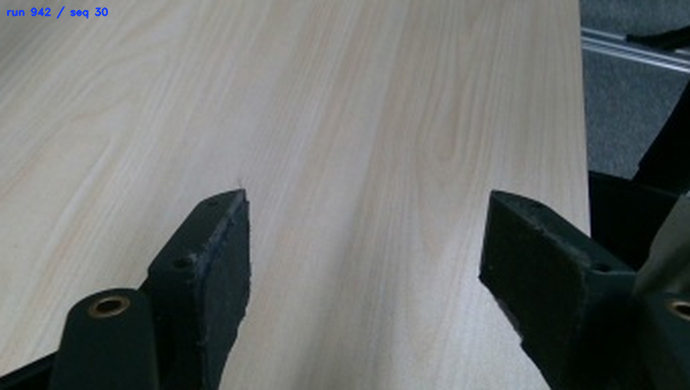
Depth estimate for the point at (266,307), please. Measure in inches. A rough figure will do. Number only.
7

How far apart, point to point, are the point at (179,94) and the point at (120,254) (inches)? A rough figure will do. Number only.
4

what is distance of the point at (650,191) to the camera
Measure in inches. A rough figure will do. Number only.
17

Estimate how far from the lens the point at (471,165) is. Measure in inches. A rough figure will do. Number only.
9

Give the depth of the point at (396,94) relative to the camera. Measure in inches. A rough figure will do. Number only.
9

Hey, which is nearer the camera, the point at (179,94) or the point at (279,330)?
point at (279,330)

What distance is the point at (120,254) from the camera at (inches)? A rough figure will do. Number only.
7

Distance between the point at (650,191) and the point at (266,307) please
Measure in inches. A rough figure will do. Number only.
16

